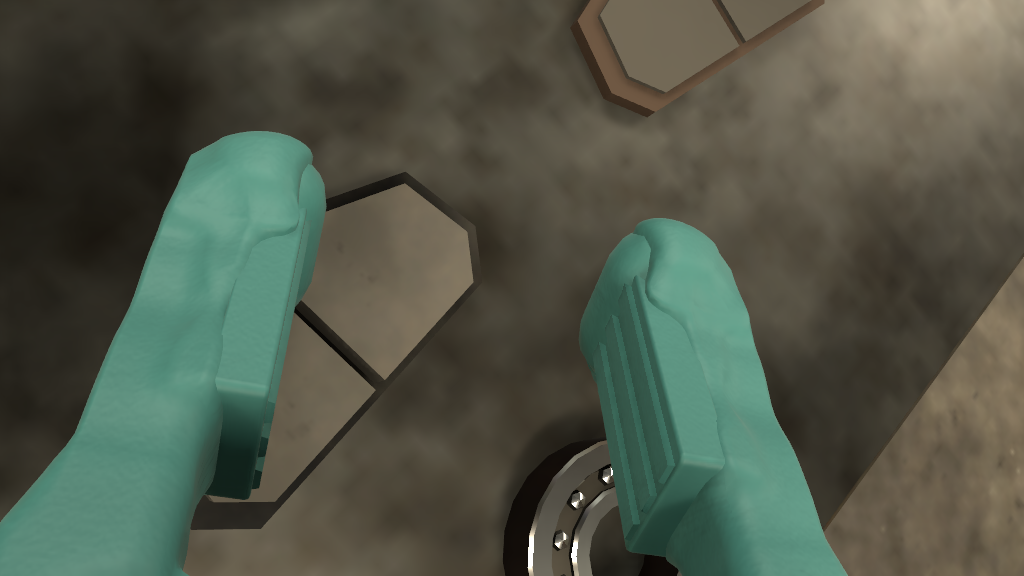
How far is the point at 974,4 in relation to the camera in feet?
1.391

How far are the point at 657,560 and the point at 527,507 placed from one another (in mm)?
52

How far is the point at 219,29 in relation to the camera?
288 millimetres

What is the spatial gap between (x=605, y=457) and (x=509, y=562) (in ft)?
0.143

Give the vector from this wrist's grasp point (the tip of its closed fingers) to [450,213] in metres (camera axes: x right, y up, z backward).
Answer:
(-0.013, 0.019, -0.178)

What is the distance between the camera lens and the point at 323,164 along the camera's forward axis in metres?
0.293

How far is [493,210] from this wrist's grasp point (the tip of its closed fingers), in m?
0.192

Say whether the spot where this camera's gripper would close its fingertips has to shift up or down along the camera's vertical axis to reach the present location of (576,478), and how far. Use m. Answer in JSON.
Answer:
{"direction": "down", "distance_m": 0.062}

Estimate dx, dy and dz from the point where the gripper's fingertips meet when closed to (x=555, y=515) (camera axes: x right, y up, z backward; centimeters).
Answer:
(2.0, -7.2, -15.7)

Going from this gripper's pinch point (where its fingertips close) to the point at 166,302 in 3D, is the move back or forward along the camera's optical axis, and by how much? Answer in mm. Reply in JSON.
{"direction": "back", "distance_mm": 31}

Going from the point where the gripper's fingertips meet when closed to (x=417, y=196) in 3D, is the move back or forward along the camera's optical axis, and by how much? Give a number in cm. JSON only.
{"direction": "forward", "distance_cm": 16.1}

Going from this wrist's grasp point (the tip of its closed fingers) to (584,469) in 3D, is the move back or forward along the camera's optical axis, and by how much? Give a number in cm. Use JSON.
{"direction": "forward", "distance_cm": 16.4}

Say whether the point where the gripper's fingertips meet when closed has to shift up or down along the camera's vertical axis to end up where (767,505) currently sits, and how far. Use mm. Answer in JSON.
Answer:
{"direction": "down", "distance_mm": 26}

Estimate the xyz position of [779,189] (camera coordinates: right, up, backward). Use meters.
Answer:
(0.103, 0.038, -0.362)

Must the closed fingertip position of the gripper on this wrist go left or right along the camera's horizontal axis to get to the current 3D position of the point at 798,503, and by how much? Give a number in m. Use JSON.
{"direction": "right", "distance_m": 0.036}

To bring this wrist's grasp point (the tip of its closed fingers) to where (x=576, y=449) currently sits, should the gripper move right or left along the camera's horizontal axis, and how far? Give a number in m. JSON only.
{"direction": "right", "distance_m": 0.027}

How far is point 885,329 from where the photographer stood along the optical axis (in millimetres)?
371

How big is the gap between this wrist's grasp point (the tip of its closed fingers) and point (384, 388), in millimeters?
166

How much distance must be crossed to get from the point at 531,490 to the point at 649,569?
0.170 ft

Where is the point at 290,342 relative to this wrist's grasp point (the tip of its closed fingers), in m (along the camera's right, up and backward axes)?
(-0.055, -0.020, -0.139)
